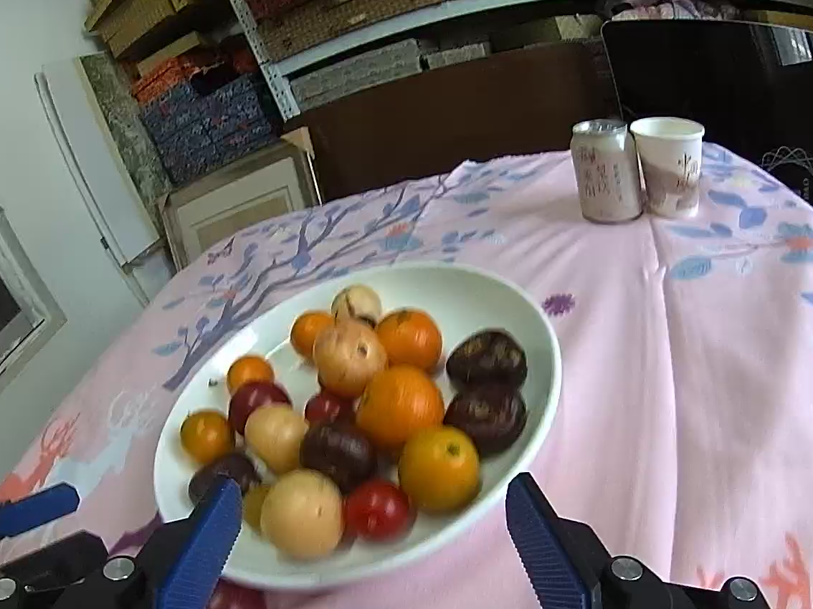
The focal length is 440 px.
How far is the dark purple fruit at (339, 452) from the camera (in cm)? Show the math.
True size ≈ 4.0 cm
Edges: (306, 431), (375, 475)
Size in pixels = sqrt((375 - 306)^2 + (475 - 431)^2) = 82 px
Distance from the camera = focal length * true size / size in pixels = 440 * 4.0 / 82 = 21.5 cm
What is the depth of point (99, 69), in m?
1.116
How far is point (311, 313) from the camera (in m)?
0.319
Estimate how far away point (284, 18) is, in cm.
94.0
